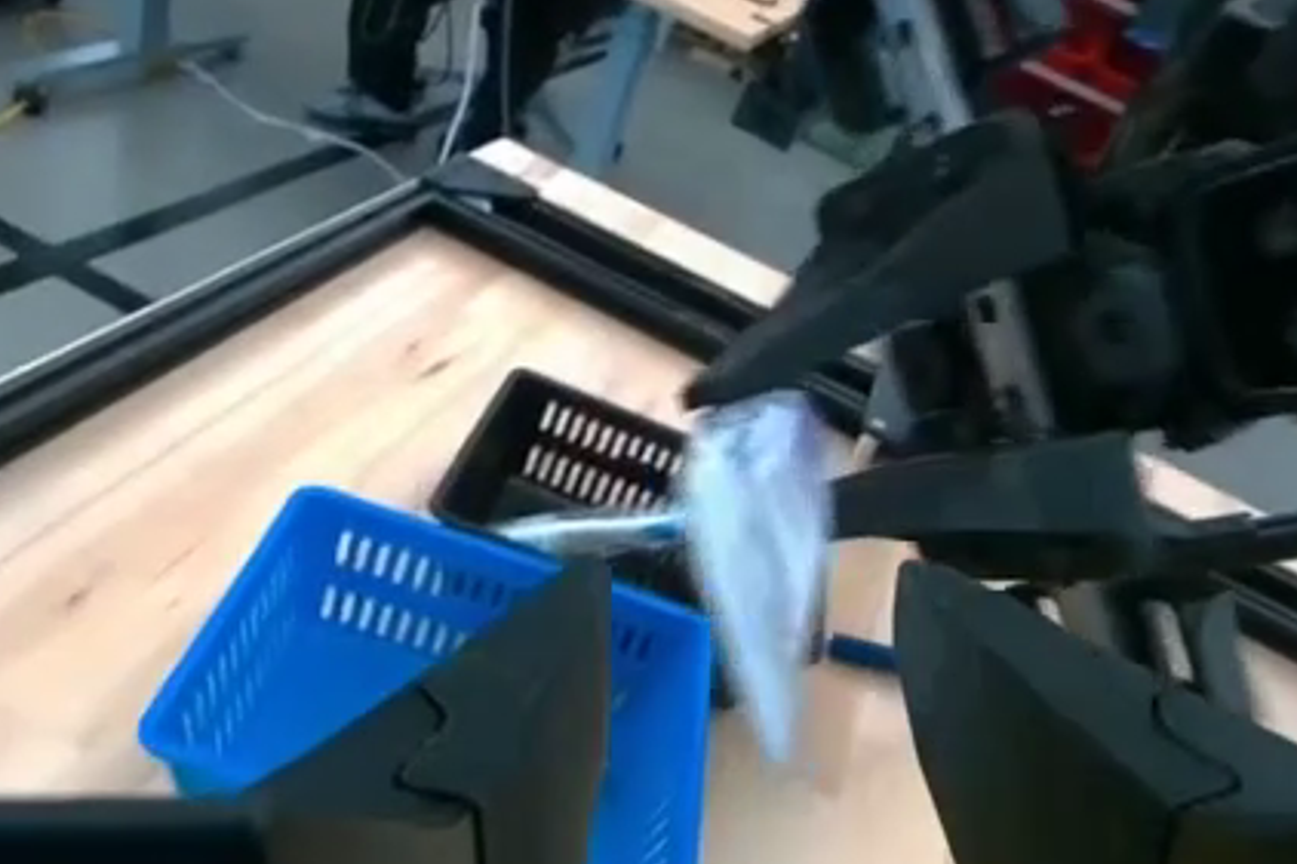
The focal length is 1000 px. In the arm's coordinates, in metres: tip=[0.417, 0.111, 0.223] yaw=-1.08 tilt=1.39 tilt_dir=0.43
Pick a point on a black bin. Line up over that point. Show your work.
Black bin: at (560, 450)
Spot straight below the gripper: below the image
Error right in the image ≈ 0.000 m
Error up in the image ≈ 0.305 m
Image right, in the arm's axes = (cos(yaw), sin(yaw)) = (cos(-1.08), sin(-1.08)) = (0.471, -0.882)
Image up, in the arm's axes = (-sin(yaw), cos(yaw)) = (0.882, 0.471)
Move = error right × image right + error up × image up = 0.000 × (0.471, -0.882) + 0.305 × (0.882, 0.471) = (0.269, 0.144) m
Target = tip + move = (0.417, 0.111) + (0.269, 0.144) = (0.686, 0.255) m
Length of the move = √(0.269² + 0.144²) = 0.305 m
Already lined up (within 0.02 m)? 0.305 ≥ 0.02, so no
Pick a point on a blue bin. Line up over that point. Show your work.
Blue bin: at (370, 585)
Spot straight below the gripper: below the image
Error right in the image ≈ -0.056 m
Error up in the image ≈ 0.193 m
Image right, in the arm's axes = (cos(yaw), sin(yaw)) = (cos(-1.08), sin(-1.08)) = (0.471, -0.882)
Image up, in the arm's axes = (-sin(yaw), cos(yaw)) = (0.882, 0.471)
Move = error right × image right + error up × image up = -0.056 × (0.471, -0.882) + 0.193 × (0.882, 0.471) = (0.144, 0.140) m
Target = tip + move = (0.417, 0.111) + (0.144, 0.140) = (0.561, 0.251) m
Length of the move = √(0.144² + 0.140²) = 0.201 m
Already lined up (within 0.02 m)? 0.201 ≥ 0.02, so no
